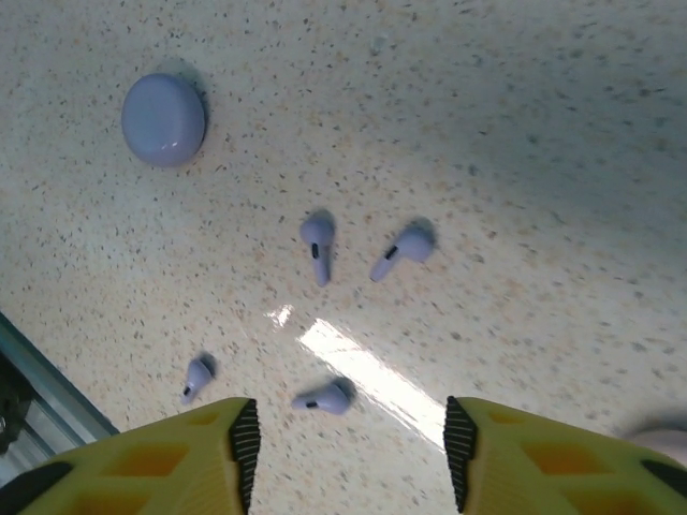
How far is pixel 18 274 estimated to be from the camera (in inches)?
11.93

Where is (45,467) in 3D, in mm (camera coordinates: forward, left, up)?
(62, 45, -31)

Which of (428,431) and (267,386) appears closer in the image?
(428,431)

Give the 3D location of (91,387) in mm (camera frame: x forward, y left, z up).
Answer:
(285, 173, -86)

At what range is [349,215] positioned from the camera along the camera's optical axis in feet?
0.671

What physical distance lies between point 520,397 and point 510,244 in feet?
0.221

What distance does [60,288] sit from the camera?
287 millimetres

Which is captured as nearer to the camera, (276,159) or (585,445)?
(585,445)

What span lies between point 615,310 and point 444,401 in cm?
8.2

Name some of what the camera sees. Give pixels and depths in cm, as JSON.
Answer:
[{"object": "table", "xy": [537, 129], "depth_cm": 17.1}]

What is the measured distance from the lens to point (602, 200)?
16.5cm

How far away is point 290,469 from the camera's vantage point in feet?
0.757

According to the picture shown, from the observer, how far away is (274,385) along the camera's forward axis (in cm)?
22.9

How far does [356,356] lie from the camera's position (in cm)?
21.0

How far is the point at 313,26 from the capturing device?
0.664 feet

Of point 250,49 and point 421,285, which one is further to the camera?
point 250,49

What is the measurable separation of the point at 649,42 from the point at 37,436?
43.6 cm

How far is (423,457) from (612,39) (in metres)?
0.196
